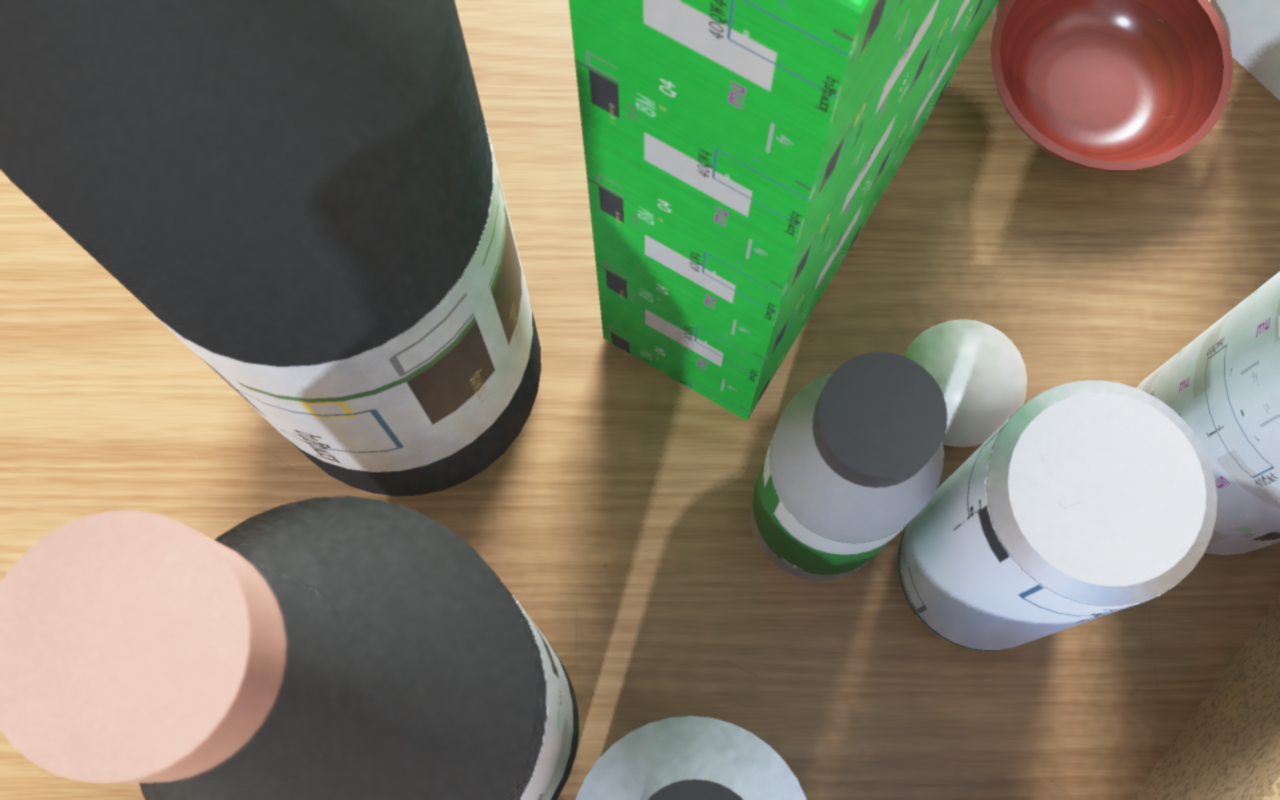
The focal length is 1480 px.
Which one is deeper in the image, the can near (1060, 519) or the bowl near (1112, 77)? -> The bowl
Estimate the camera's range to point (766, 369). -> 43cm
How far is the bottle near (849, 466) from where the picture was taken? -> 34cm
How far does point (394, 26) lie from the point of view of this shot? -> 25cm
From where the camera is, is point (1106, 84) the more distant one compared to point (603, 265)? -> Yes
